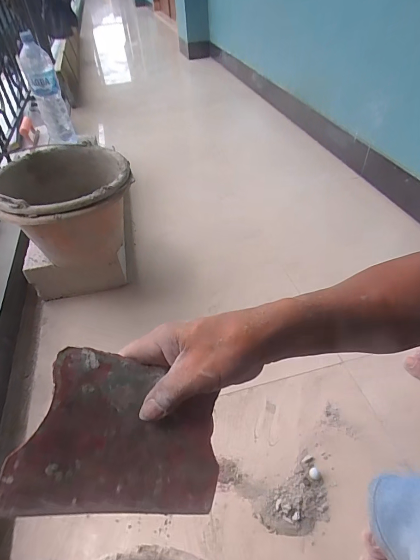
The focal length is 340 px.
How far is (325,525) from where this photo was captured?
0.447 m

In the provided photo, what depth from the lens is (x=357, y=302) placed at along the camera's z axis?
300 mm

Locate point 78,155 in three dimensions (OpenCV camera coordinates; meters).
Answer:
(-0.269, -0.254, 0.690)

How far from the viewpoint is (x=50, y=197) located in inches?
28.01

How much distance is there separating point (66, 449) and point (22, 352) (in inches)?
19.10

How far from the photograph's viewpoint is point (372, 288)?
30.8 cm

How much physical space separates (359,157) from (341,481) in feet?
3.049

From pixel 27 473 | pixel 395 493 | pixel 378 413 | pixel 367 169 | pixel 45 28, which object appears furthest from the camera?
pixel 45 28

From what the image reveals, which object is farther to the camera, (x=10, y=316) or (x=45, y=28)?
(x=45, y=28)

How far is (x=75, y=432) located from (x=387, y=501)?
0.741 feet

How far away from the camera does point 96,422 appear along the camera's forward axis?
0.268 m

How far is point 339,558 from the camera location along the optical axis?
0.424 meters

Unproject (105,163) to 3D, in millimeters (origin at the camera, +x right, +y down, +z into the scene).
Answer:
(-217, -242, 698)

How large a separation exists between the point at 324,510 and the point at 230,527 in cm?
12.9

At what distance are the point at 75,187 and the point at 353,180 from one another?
0.833 m

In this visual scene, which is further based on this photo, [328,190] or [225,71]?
[225,71]

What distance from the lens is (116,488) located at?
275 mm

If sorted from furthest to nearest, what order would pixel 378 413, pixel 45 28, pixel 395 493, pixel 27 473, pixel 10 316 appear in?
pixel 45 28, pixel 10 316, pixel 378 413, pixel 27 473, pixel 395 493

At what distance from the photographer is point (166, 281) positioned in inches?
37.78

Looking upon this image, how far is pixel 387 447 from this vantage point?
1.668ft

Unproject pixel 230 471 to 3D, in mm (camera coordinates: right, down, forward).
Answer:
(30, 284, 499)

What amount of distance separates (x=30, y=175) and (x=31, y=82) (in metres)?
0.488

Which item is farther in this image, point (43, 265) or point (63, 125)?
point (63, 125)
